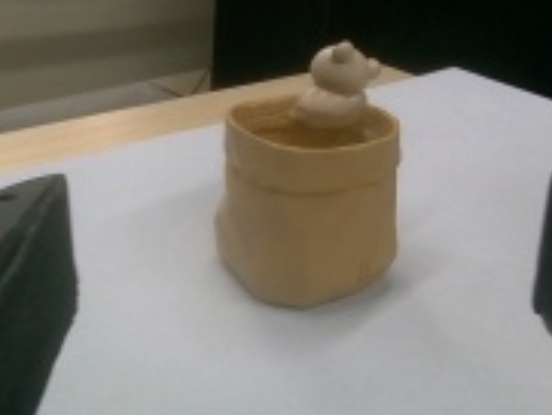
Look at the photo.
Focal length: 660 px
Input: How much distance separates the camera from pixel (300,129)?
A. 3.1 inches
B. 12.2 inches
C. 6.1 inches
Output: B.
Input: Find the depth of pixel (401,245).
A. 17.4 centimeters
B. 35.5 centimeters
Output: B.
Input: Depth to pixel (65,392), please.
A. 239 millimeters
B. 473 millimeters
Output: A.
